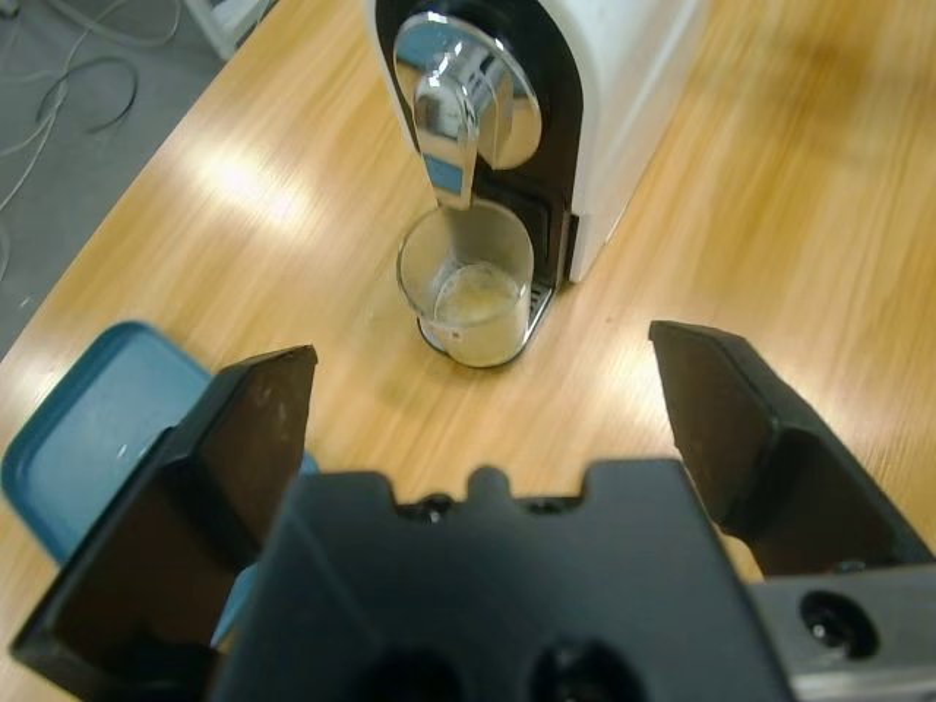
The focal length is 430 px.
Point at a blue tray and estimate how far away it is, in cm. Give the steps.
Position in the image: (135, 383)
Edge pixels: (23, 519), (168, 341)
Span in pixels = sqrt((168 - 23)^2 + (519 - 341)^2) = 230 px
Real span: about 17.1 cm
Depth = focal length * real span / span in pixels = 430 * 17.1 / 230 = 32.0 cm
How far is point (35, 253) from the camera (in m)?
1.354
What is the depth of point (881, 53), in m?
0.351
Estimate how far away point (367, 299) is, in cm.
34.6
